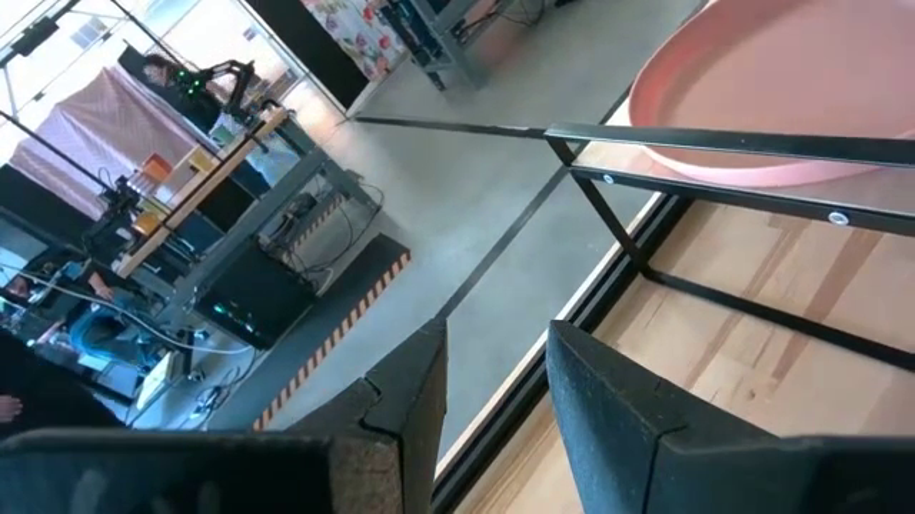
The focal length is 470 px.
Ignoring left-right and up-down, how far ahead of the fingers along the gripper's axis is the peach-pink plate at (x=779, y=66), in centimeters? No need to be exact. approx. 19 centimeters
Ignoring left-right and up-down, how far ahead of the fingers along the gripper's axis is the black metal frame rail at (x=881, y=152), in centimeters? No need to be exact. approx. 7 centimeters
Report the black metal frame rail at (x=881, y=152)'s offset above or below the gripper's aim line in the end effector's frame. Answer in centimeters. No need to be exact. 4 centimeters up
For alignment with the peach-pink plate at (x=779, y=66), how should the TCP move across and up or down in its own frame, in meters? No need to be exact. 0.17 meters right, 0.07 meters up
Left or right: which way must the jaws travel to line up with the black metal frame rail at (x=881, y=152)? right
